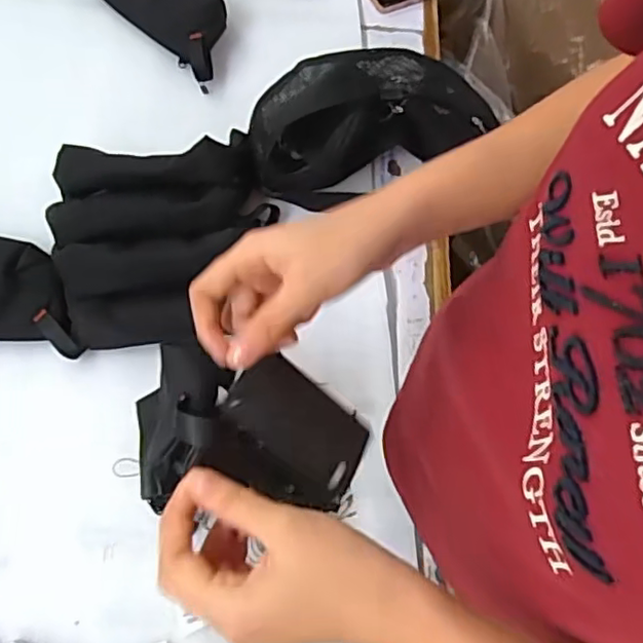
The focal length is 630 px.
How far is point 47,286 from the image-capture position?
57.9cm

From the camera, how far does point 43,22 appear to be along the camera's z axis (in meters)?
0.69

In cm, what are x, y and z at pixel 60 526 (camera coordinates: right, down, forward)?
(-22.0, 16.6, 55.5)

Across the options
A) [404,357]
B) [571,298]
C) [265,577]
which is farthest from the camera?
[404,357]

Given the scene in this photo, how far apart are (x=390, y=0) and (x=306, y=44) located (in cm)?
12.6

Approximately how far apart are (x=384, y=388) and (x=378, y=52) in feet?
1.18

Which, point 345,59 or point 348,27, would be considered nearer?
point 345,59

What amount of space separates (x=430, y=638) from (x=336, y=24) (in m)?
0.66

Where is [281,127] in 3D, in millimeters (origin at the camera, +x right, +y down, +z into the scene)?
(-39, -191, 593)

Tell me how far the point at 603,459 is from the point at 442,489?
0.18 m

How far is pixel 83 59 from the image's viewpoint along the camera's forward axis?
2.256 ft

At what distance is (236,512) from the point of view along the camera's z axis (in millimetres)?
335

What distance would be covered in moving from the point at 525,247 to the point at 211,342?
0.18 metres

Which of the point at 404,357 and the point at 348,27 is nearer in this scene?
the point at 404,357

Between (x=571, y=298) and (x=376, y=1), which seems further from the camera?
(x=376, y=1)

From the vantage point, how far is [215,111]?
67.9 cm

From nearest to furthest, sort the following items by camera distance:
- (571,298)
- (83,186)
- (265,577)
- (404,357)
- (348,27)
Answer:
(571,298) < (265,577) < (83,186) < (404,357) < (348,27)

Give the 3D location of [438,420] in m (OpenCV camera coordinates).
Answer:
(0.068, 0.055, 0.392)

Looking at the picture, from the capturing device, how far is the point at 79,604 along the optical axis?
538mm

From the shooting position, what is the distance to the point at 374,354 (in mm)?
619

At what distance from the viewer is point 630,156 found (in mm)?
231

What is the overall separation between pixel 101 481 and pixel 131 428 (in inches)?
1.90

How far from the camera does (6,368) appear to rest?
1.894 ft
